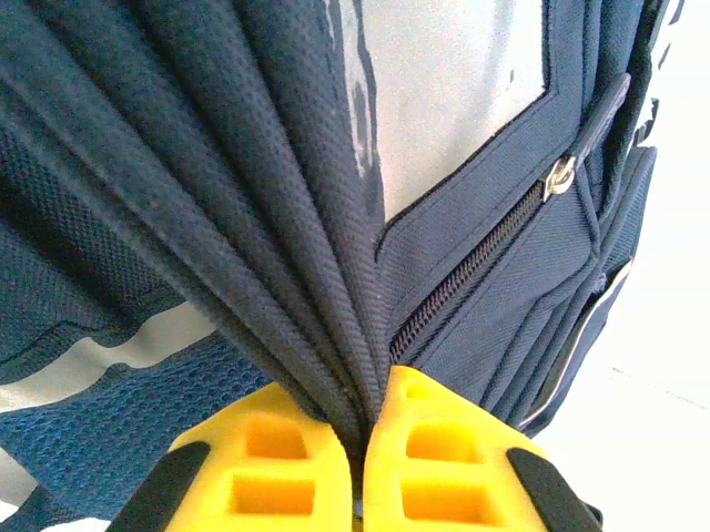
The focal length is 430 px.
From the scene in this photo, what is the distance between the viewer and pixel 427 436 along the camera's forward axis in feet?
0.236

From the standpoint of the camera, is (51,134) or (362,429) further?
(362,429)

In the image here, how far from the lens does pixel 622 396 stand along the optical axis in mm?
756

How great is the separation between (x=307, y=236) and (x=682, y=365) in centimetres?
77.2

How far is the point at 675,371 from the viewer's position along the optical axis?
0.659 m

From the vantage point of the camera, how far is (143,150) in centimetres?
5.2

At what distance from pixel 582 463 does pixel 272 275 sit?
0.830m

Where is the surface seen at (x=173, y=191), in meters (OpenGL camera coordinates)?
(-0.022, 0.009, -0.054)

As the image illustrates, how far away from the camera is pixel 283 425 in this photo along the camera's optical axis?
7.2 cm

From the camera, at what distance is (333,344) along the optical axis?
0.070 metres

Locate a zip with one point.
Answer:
(477, 261)

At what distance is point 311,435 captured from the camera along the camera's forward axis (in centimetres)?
6.9

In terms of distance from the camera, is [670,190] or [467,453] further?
[670,190]

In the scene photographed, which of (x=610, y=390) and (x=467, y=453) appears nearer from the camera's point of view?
(x=467, y=453)

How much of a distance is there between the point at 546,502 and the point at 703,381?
773 millimetres

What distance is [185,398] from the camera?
0.106 meters

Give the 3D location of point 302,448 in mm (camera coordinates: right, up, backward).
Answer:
(-8, -31, -72)

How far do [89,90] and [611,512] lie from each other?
845mm
